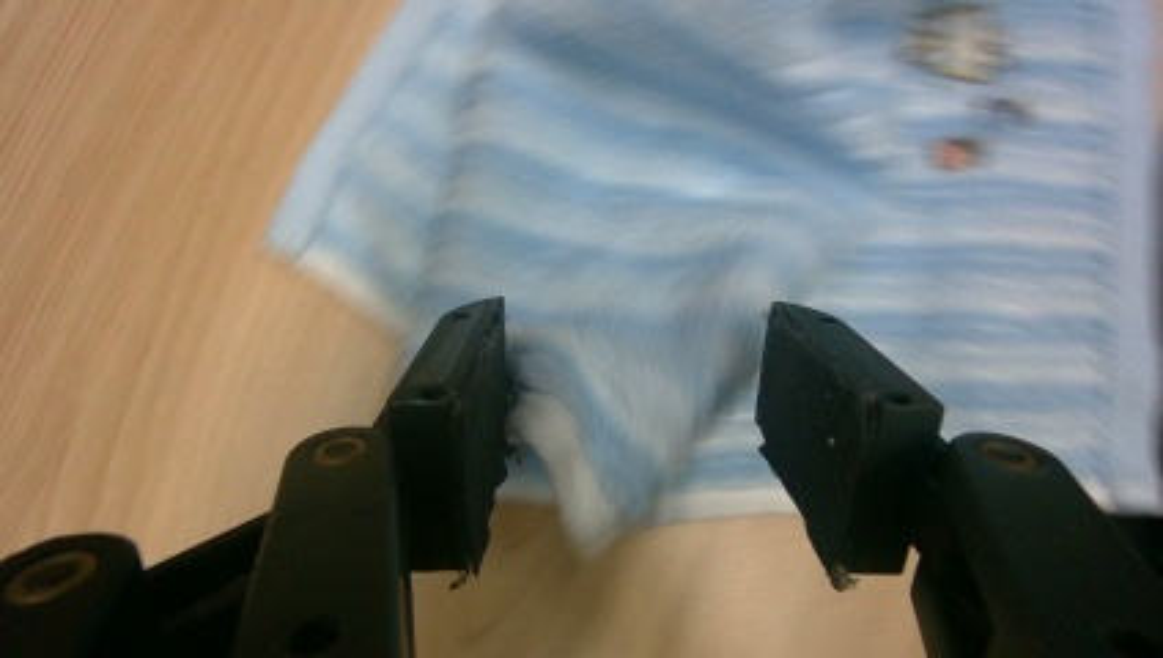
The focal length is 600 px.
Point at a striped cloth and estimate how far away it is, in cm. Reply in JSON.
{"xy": [645, 206], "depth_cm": 17.4}
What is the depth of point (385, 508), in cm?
6.1
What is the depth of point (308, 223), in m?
0.178
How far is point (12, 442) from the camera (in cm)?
17.7
